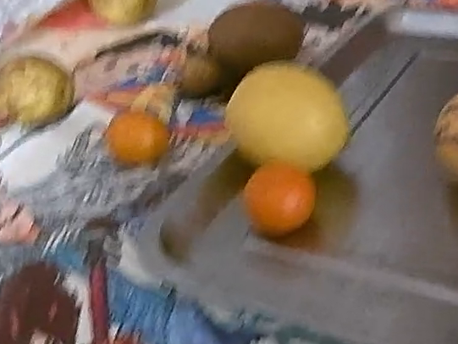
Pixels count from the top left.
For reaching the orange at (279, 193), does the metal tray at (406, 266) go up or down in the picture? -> up
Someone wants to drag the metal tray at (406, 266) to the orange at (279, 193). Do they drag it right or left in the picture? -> left
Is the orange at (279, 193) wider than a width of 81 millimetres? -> No
